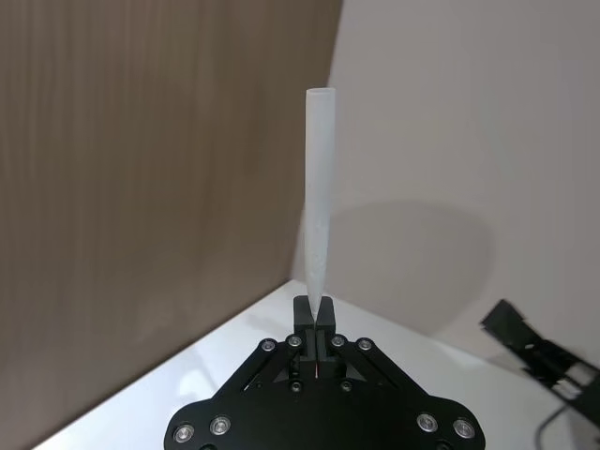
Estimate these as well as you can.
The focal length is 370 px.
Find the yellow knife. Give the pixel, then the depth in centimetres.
I don't see a yellow knife.
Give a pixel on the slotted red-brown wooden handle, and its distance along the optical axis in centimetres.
No slotted red-brown wooden handle in view, so I can't say.
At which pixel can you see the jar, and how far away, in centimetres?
I can't find the jar in this picture.
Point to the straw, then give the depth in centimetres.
(319, 187), 15.8 centimetres
